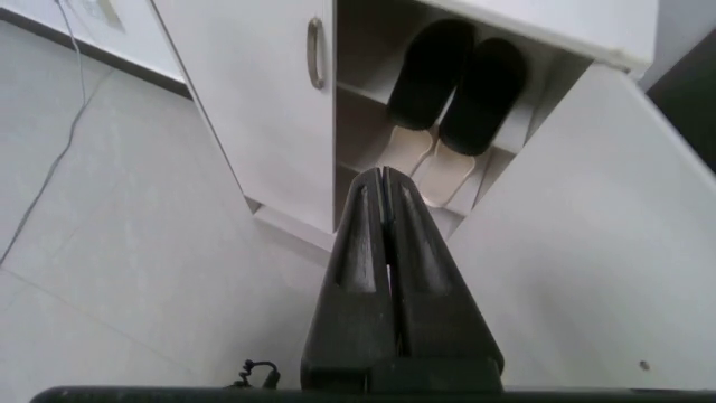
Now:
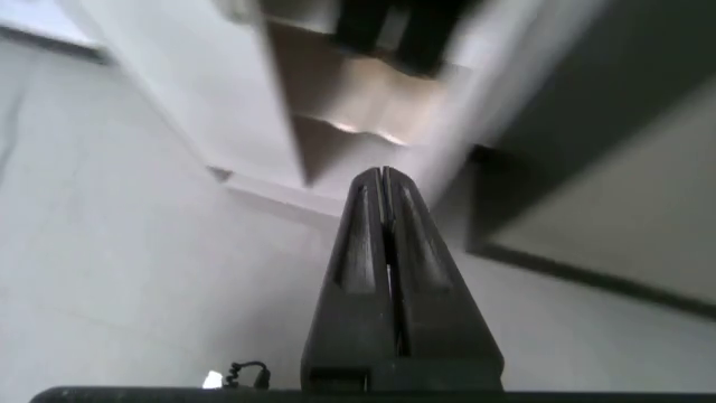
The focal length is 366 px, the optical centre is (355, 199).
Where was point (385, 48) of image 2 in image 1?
[436, 124]
